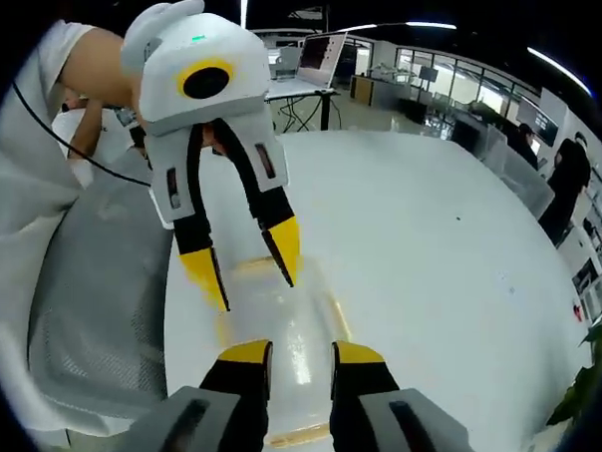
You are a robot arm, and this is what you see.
What's the difference between how far the point at (357, 273) is and how far the point at (165, 160) is from the camera? Answer in a sentence. Subtracting the depth of the point at (165, 160) from that of the point at (357, 273) gives 17.4 cm.
Checking: how far is the point at (289, 251) from my camera right now? Answer in a sentence. The depth of the point at (289, 251) is 14.4 cm.
How far is the point at (289, 251) away from the point at (170, 108)? Answer in a sentence. The direct distance between the point at (289, 251) and the point at (170, 108) works out to 12.0 cm.
what is distance of the point at (297, 334) to the camera
Answer in a sentence. Seen from the camera, the point at (297, 334) lies at a depth of 22.6 cm.
is the point at (152, 164) nearer to camera compared to the point at (170, 108)
Write 1 for yes and 0 for no. 0
